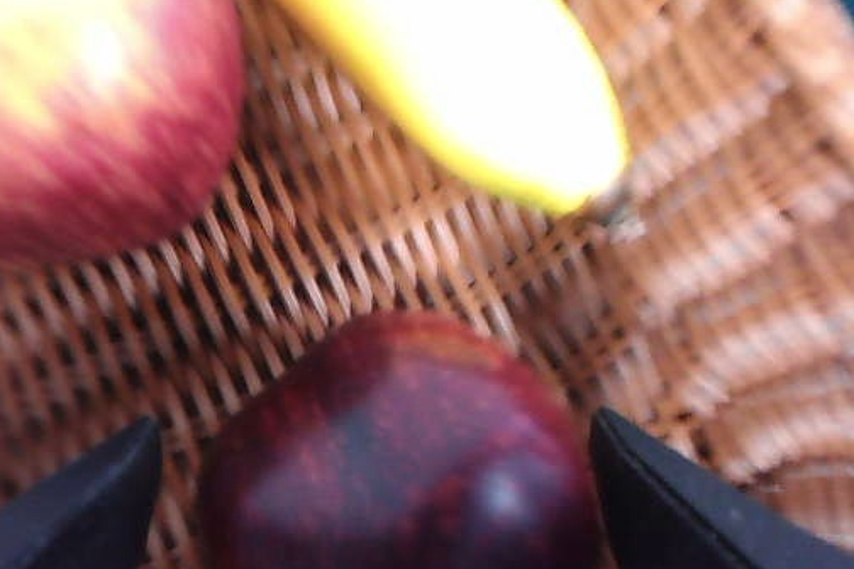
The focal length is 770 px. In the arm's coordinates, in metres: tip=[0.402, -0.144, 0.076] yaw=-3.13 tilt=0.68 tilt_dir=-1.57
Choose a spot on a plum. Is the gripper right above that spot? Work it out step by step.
Plum: pixel (399, 493)
Where the gripper would land: (385, 434)
Error right in the image ≈ 0.002 m
Error up in the image ≈ -0.009 m
Image right, in the arm's axes = (cos(yaw), sin(yaw)) = (cos(-3.13), sin(-3.13)) = (-1.000, -0.012)
Image up, in the arm's axes = (-sin(yaw), cos(yaw)) = (0.012, -1.000)
Move = error right × image right + error up × image up = 0.002 × (-1.000, -0.012) + (-0.009) × (0.012, -1.000) = (-0.002, 0.009) m
New position = tip + move = (0.402, -0.144) + (-0.002, 0.009) = (0.400, -0.135) m
Length of the move = √((-0.002)² + 0.009²) = 0.009 m
Lined up (within 0.02 m)? 0.009 < 0.02, so yes
